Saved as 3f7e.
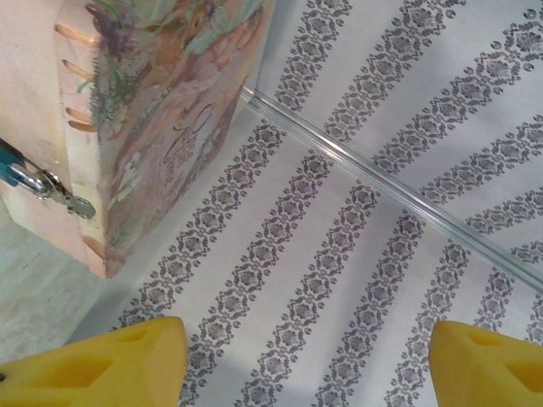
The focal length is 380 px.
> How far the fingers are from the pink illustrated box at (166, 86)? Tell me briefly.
Around 0.156 metres, I'd say.
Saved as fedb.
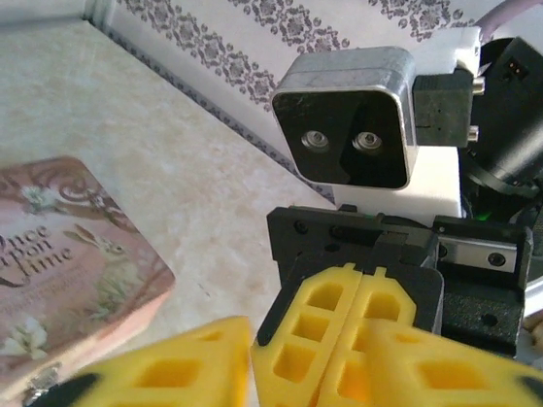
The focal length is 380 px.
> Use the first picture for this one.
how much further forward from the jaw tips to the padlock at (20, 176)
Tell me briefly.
Roughly 0.113 metres.
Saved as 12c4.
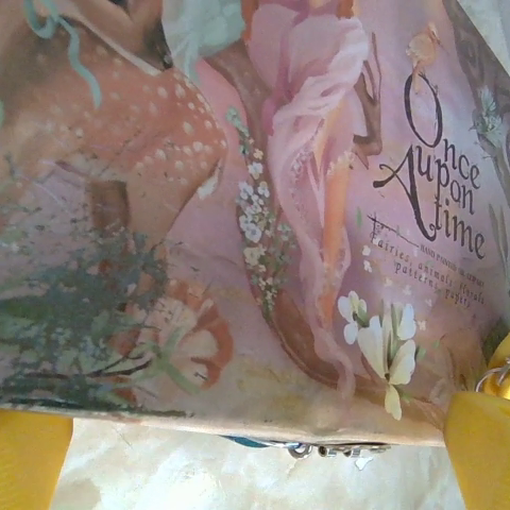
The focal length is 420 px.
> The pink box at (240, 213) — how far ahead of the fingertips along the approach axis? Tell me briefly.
Around 0.009 metres to go.
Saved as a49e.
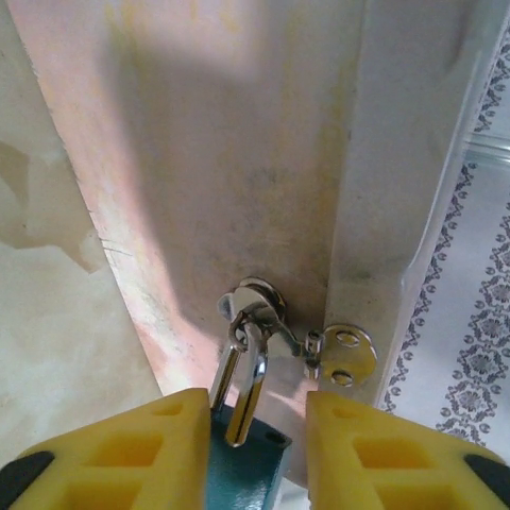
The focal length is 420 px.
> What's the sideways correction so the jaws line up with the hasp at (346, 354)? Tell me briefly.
For the hasp at (346, 354): 0.019 metres to the right.
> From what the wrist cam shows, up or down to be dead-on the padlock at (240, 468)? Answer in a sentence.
Shift down.
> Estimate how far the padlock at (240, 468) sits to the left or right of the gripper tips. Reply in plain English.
0.004 metres to the left to line up with the padlock at (240, 468).
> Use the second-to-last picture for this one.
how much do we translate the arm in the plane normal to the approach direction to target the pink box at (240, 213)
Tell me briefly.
Just 0.004 metres to the left and 0.044 metres up.
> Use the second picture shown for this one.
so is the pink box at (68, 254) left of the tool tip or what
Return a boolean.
True
